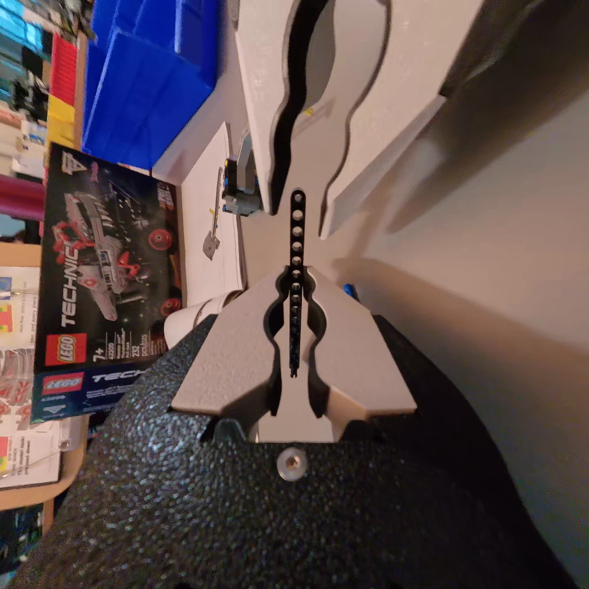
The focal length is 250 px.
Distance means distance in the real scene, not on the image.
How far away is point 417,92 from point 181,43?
12.62 inches

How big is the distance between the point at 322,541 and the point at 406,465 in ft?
0.070

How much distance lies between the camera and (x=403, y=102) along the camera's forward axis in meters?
0.075

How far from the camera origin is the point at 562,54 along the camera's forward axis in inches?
3.90

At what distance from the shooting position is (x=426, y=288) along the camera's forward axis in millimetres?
130

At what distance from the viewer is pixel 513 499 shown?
0.159 ft

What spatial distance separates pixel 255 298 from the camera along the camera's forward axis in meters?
0.105

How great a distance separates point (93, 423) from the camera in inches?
32.22

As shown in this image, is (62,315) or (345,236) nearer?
(345,236)

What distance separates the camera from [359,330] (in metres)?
0.090

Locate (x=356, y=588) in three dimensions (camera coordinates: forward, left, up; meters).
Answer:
(0.037, -0.009, -0.044)

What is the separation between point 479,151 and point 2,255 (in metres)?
0.529

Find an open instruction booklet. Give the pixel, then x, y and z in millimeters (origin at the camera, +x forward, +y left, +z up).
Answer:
(210, 191), at (297, 101, 124)

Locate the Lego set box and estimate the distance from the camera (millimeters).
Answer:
(108, 255), 296 millimeters

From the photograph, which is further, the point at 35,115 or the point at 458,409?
the point at 35,115

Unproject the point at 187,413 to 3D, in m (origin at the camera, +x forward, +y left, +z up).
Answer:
(0.063, 0.027, -0.030)

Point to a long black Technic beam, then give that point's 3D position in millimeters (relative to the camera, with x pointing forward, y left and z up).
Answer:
(298, 236), at (128, -2, 30)

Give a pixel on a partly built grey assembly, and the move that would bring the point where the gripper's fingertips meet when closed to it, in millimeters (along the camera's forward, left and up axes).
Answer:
(239, 197), offset (59, 47, 68)

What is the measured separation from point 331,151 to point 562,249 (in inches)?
5.60

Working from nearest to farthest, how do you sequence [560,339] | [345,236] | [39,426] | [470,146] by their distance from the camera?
[560,339] → [470,146] → [345,236] → [39,426]

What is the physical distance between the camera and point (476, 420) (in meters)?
0.062
